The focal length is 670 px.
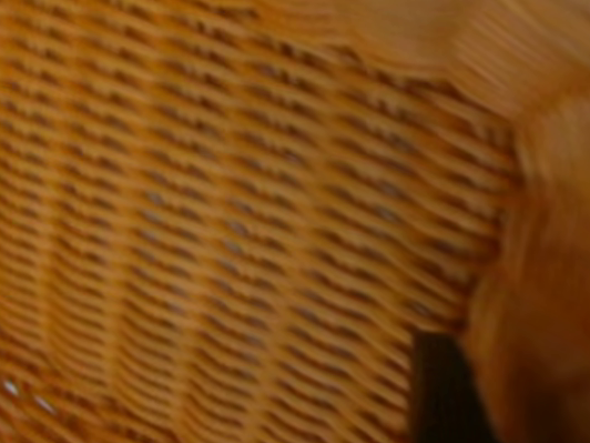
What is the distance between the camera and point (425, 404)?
0.324 ft

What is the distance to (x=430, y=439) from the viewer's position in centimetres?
9.0

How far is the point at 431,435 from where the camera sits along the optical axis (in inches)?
3.56

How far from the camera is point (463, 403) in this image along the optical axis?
0.323ft

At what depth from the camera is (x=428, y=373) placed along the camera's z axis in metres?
0.107
